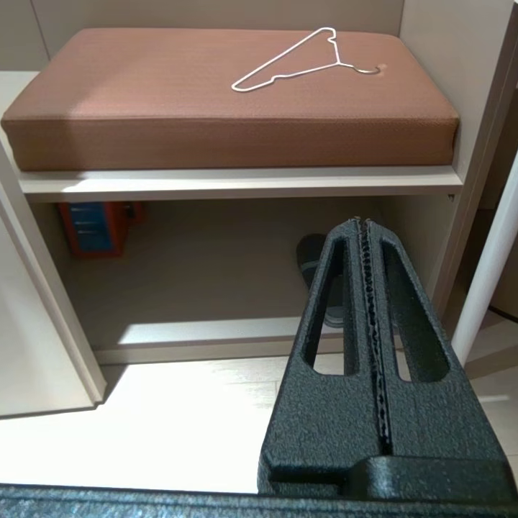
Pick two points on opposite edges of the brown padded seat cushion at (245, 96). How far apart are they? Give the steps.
True size ≈ 66.8 cm
Edges: (15, 100), (441, 93)
Size in pixels = √((441 - 15)² + (100 - 93)²) = 426 px
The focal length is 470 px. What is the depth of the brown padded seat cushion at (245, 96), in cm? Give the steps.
Depth = focal length × true size / size in pixels = 470 × 66.8 / 426 = 73.7 cm
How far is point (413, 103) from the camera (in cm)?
74.4
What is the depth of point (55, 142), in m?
0.686
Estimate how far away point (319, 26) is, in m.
1.030
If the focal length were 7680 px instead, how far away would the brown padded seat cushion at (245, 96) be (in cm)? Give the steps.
Depth = focal length × true size / size in pixels = 7680 × 66.8 / 426 = 1204.3 cm
